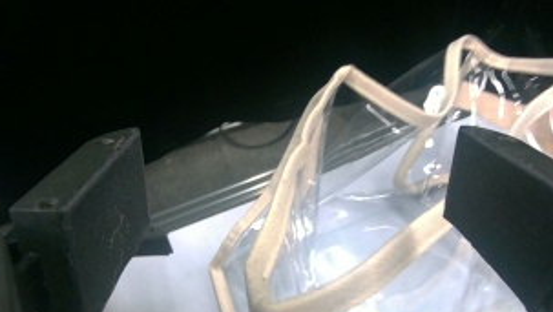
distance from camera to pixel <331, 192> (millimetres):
383
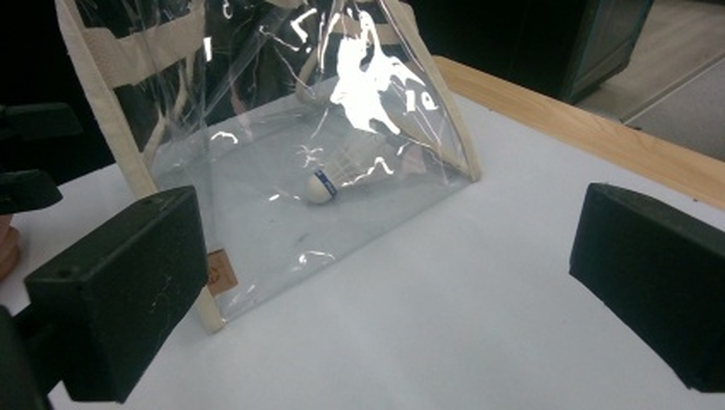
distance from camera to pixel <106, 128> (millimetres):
172
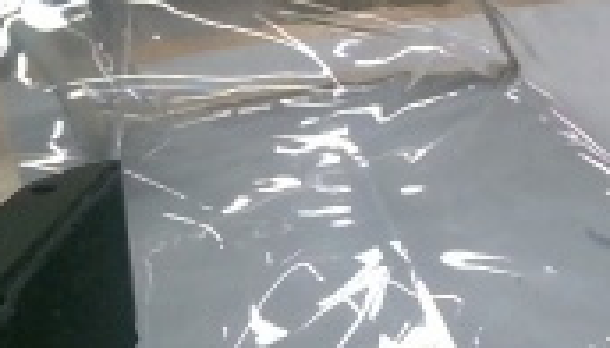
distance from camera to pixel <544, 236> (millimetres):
259
